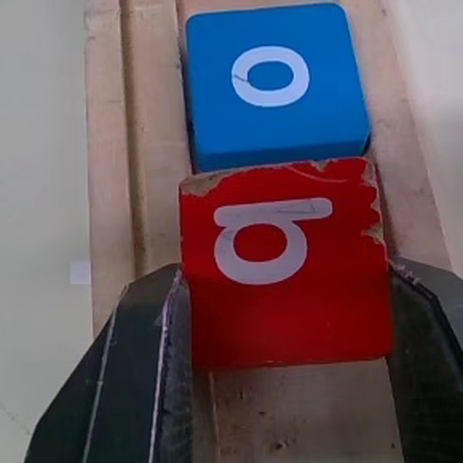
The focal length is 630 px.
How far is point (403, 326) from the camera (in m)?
0.088
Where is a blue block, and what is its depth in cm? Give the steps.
Pixel: (273, 80)
Opposite edges: (189, 93), (357, 76)
Size in pixels = √((357 - 189)² + (93 - 76)²) = 169 px
Actual size ≈ 3.1 cm
Distance = focal length · actual size / size in pixels = 630 · 3.1 / 169 = 11.6 cm
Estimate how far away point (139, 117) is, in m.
0.122
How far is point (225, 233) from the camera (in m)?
0.098
